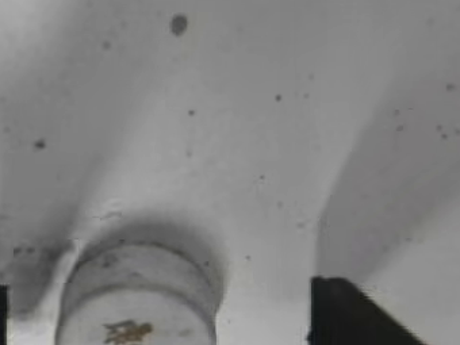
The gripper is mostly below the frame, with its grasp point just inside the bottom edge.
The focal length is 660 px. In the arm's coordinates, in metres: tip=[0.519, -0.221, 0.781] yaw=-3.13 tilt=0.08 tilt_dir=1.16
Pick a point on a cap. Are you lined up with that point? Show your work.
Cap: at (135, 326)
Where the gripper would land: (162, 332)
Error right in the image ≈ -0.004 m
Error up in the image ≈ 0.006 m
Image right, in the arm's axes = (cos(yaw), sin(yaw)) = (cos(-3.13), sin(-3.13)) = (-1.000, -0.012)
Image up, in the arm's axes = (-sin(yaw), cos(yaw)) = (0.012, -1.000)
Move = error right · image right + error up · image up = -0.004 · (-1.000, -0.012) + 0.006 · (0.012, -1.000) = (0.004, -0.006) m
New position = tip + move = (0.519, -0.221) + (0.004, -0.006) = (0.523, -0.227) m
Length of the move = √(0.004² + (-0.006)²) = 0.007 m
Lined up (within 0.02 m)? 0.007 < 0.02, so yes
